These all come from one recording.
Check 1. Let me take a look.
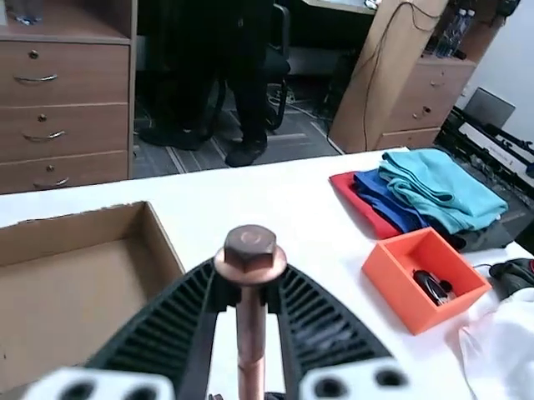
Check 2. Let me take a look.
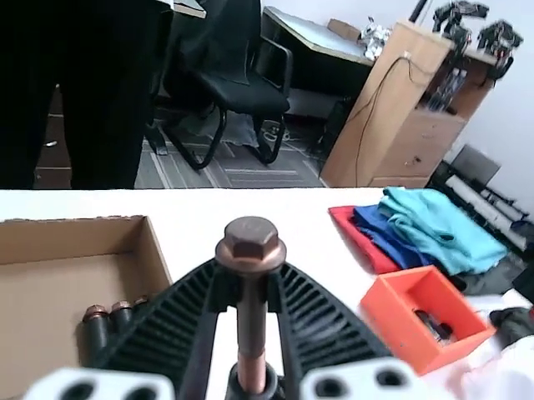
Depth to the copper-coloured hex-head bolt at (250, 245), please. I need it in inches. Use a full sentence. The range from the camera to the copper-coloured hex-head bolt at (250, 245) is 4 in.
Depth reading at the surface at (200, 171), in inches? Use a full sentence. The surface at (200, 171) appears at a camera distance of 68 in.
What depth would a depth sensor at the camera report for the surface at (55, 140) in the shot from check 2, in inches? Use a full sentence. The distance between the lens and the surface at (55, 140) in the shot from check 2 is 41 in.
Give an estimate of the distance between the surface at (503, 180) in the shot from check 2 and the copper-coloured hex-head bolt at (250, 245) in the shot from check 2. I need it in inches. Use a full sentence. As the crow flies, the surface at (503, 180) in the shot from check 2 to the copper-coloured hex-head bolt at (250, 245) in the shot from check 2 is 107 in.
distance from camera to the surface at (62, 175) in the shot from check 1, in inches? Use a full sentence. The photo places the surface at (62, 175) in the shot from check 1 at a depth of 46 in.
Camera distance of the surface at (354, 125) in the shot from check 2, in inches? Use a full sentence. Looking through the camera, the surface at (354, 125) in the shot from check 2 is about 77 in away.
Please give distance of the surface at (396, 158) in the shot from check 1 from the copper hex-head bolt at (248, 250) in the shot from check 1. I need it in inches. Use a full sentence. The segment joining the surface at (396, 158) in the shot from check 1 and the copper hex-head bolt at (248, 250) in the shot from check 1 has a length of 21 in.
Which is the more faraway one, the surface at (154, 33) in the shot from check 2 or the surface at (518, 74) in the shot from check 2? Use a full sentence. Depth comparison of the surface at (154, 33) in the shot from check 2 and the surface at (518, 74) in the shot from check 2: the farther is the surface at (518, 74) in the shot from check 2.
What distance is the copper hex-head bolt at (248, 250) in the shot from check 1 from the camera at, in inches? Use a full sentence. The camera's distance to the copper hex-head bolt at (248, 250) in the shot from check 1 comes out to 4 in.
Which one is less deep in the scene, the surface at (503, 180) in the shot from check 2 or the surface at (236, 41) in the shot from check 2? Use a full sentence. Comparing how far the surface at (503, 180) in the shot from check 2 and the surface at (236, 41) in the shot from check 2 are from the camera, the nearer is the surface at (236, 41) in the shot from check 2.
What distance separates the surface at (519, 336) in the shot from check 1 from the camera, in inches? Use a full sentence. The distance between the lens and the surface at (519, 336) in the shot from check 1 is 16 in.
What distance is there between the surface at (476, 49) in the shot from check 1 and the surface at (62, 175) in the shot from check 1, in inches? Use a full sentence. The estimated distance from the surface at (62, 175) in the shot from check 1 to the surface at (476, 49) in the shot from check 1 is 75 in.
